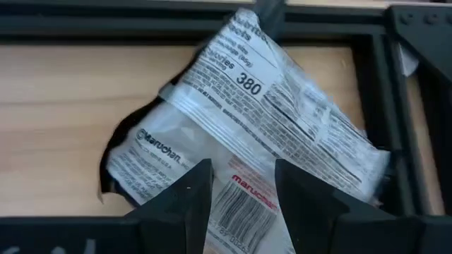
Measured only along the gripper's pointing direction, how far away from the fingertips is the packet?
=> 1.7 centimeters
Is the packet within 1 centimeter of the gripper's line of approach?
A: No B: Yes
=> A
